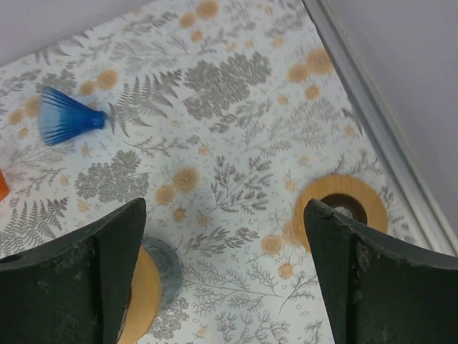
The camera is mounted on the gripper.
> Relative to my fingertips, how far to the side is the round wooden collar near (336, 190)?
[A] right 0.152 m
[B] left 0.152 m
A
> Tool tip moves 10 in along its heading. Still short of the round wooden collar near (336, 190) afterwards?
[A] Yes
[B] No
B
